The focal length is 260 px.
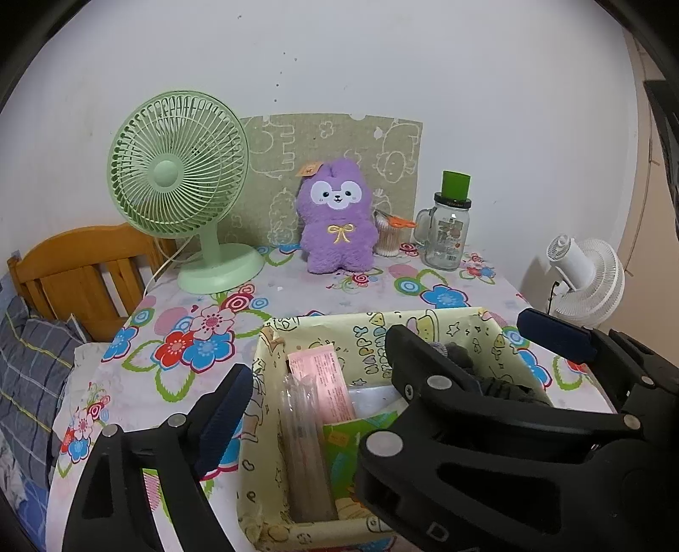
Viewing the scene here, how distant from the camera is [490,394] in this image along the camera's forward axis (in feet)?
0.492

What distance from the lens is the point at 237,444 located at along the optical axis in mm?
199

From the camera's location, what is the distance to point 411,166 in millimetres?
505

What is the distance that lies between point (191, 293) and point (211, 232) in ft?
0.367

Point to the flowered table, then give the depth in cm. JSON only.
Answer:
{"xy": [296, 292], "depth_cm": 40.9}

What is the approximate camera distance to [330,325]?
0.659ft

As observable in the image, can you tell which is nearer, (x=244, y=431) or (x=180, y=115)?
(x=244, y=431)

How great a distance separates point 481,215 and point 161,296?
73.9 cm

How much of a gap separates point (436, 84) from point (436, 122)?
95mm

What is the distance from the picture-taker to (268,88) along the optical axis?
378mm

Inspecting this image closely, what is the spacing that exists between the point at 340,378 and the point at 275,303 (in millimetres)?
218

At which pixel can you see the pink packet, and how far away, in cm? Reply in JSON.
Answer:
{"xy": [324, 378], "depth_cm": 19.8}

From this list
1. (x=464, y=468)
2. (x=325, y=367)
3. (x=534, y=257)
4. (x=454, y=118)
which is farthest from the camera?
(x=534, y=257)

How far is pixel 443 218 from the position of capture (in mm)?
438

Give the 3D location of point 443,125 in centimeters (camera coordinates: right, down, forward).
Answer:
(22.2, -37.6, 45.2)

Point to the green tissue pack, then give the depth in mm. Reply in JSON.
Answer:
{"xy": [343, 440], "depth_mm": 155}

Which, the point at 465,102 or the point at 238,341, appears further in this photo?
the point at 465,102

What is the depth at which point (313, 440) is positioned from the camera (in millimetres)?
154

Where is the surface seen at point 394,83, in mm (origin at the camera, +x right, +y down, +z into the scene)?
(106, -437, 394)

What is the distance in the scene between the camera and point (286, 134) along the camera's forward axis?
0.441m
